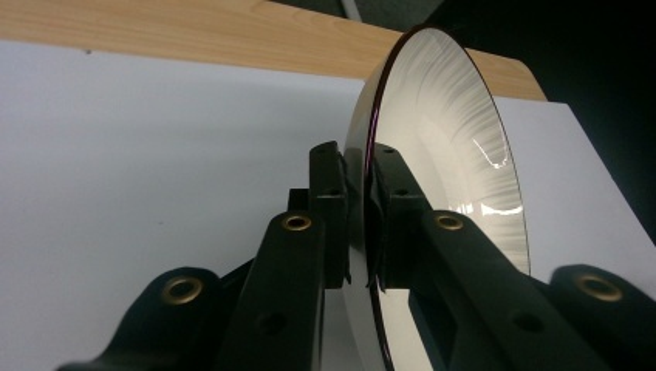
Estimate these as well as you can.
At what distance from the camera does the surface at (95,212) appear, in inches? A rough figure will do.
approx. 6 inches

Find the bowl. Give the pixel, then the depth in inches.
(452,139), 8 inches

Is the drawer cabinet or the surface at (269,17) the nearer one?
not found

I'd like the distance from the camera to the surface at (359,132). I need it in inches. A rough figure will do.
approx. 4 inches

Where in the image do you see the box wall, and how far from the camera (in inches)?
box wall not found

